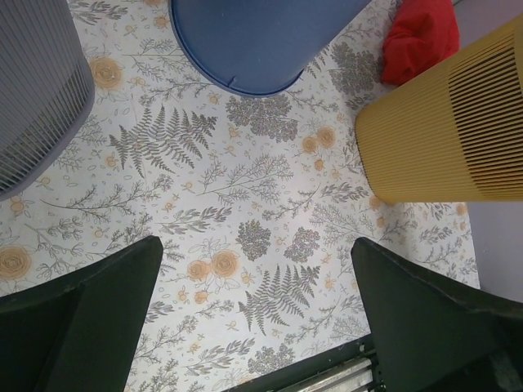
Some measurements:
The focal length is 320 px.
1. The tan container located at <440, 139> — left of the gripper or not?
no
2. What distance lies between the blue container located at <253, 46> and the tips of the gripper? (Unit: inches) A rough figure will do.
13 inches
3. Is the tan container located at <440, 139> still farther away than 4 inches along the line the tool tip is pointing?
yes
